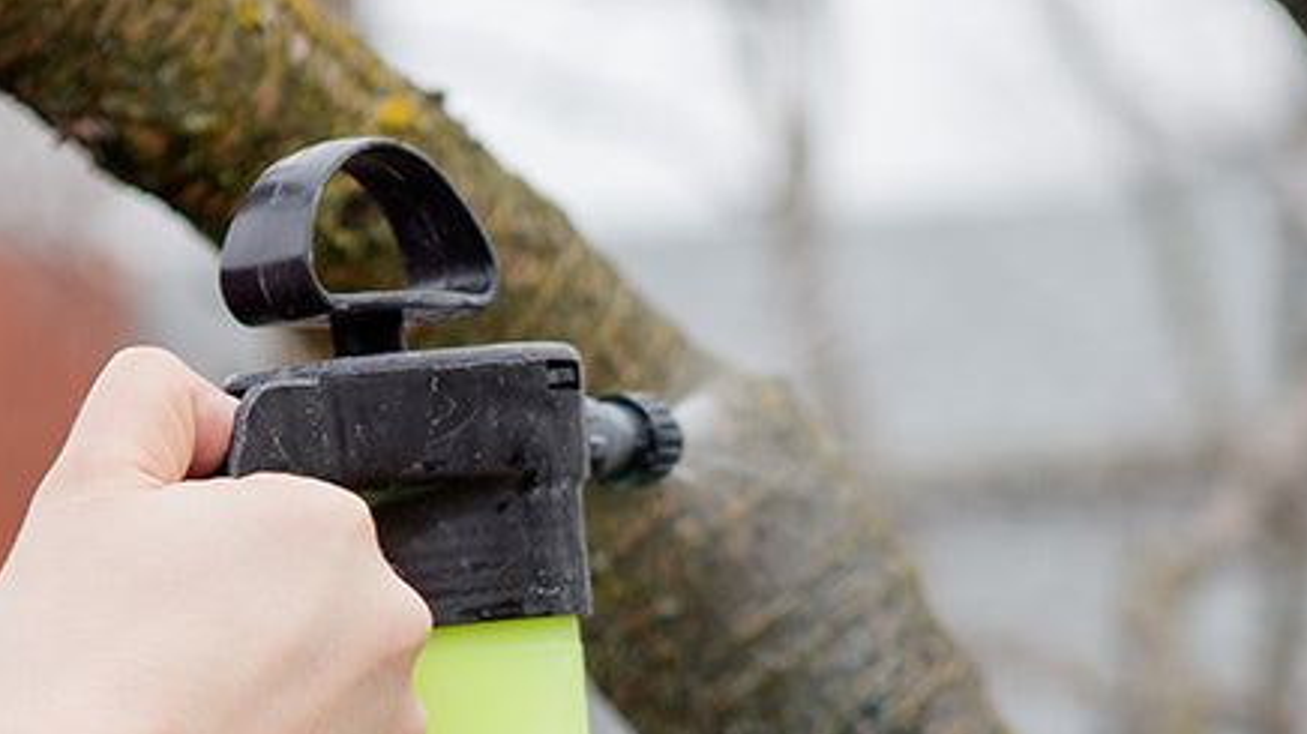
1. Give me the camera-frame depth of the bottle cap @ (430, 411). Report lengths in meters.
roughly 0.922 m
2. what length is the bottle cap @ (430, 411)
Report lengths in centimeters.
roughly 10.8 cm
